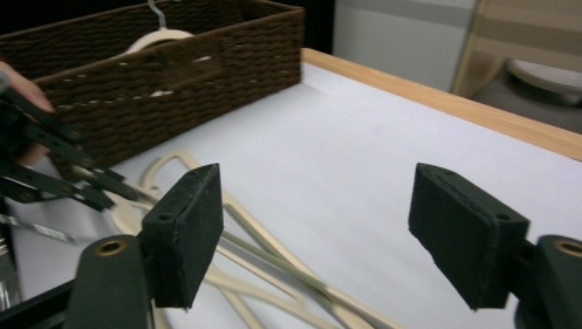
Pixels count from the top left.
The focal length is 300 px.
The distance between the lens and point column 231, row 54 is 40.6cm.
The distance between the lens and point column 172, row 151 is 39.2cm.
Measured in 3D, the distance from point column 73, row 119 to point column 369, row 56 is 151.7cm.
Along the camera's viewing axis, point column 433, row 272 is 24.2cm out.
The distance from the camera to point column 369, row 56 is 158.5cm.
